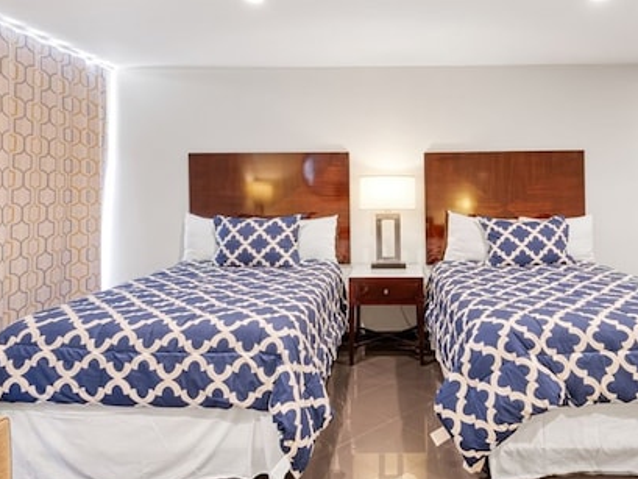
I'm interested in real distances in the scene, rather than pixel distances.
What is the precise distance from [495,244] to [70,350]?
259 cm

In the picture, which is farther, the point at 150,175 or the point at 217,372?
the point at 150,175

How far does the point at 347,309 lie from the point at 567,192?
200 centimetres

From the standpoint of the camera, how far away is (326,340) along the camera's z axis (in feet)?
9.48

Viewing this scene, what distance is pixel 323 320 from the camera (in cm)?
281

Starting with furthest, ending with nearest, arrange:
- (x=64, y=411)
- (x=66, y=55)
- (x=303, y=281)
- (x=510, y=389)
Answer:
1. (x=66, y=55)
2. (x=303, y=281)
3. (x=64, y=411)
4. (x=510, y=389)

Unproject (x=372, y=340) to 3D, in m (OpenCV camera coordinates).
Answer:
(0.42, 0.78, 3.82)

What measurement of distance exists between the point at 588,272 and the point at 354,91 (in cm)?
225

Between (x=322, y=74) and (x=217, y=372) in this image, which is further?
(x=322, y=74)

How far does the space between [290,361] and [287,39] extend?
229 cm

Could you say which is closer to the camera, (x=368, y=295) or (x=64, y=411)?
(x=64, y=411)

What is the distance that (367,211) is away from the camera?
4.09 metres

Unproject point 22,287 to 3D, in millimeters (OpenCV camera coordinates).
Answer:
(-1851, 303, 3468)

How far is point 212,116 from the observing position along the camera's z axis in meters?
4.20

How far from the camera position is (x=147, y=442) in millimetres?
2104

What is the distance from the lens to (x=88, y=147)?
4.02 m

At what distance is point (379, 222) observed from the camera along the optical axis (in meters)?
3.97

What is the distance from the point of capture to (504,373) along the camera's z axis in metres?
1.85

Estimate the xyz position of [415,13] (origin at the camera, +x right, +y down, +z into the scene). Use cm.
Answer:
(56, -131, 280)

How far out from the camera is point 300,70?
405 cm

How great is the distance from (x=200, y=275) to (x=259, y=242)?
493 mm

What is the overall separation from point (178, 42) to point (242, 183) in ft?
3.68

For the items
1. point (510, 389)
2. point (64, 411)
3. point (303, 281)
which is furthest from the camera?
point (303, 281)
